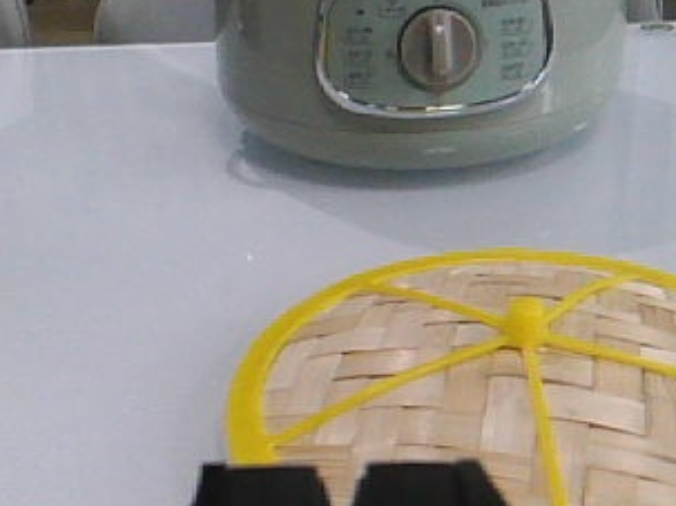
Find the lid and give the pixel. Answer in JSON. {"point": [536, 420]}
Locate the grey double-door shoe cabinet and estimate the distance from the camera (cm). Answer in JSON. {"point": null, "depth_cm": null}
